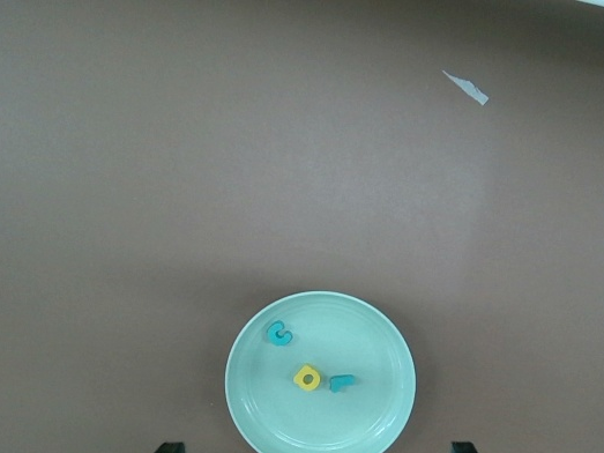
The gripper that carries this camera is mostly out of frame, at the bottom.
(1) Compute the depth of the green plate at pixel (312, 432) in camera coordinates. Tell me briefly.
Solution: Roughly 0.493 m.
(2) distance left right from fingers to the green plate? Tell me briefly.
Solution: Maybe 0.029 m left.
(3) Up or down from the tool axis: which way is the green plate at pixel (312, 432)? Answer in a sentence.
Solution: You'd move down.
